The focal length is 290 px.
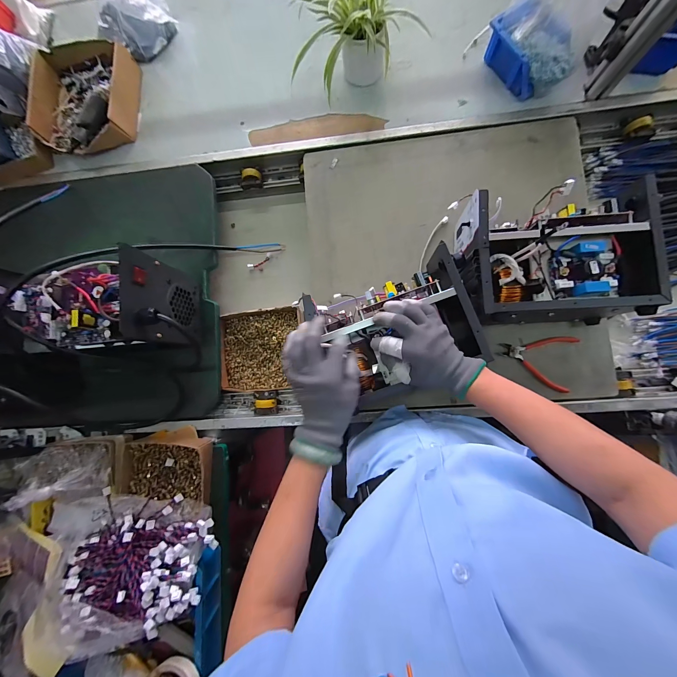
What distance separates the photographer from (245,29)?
0.74 metres

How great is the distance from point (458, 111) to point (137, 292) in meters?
0.76

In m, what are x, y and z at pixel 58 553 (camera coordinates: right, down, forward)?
(-0.512, 0.393, 0.524)

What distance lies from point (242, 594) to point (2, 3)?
4.497 feet

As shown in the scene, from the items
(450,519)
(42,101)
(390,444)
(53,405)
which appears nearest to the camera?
(450,519)

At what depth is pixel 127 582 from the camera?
50.3 centimetres

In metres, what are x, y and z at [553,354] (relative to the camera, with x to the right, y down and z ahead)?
(0.437, 0.032, 0.581)

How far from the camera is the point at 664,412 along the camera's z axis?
53.1 centimetres

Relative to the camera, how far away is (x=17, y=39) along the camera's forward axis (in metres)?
0.68

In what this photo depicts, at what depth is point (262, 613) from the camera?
31.1 cm

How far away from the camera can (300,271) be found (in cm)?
73.7

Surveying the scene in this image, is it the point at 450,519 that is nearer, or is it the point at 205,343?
the point at 450,519

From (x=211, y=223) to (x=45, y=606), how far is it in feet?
2.57

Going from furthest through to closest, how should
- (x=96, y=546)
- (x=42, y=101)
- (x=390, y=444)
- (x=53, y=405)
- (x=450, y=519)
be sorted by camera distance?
(x=42, y=101)
(x=53, y=405)
(x=96, y=546)
(x=390, y=444)
(x=450, y=519)

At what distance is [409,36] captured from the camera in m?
0.67

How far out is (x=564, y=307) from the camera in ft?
1.48

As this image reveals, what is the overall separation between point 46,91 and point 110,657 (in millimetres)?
1253

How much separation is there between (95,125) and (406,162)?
2.425 feet

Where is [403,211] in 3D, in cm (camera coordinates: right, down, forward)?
(14.4, -28.3, 63.7)

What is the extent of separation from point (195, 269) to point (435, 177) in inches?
22.57

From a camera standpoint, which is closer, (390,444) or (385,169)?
(390,444)

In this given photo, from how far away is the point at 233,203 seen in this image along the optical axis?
0.73 metres

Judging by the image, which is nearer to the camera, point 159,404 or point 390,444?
point 390,444
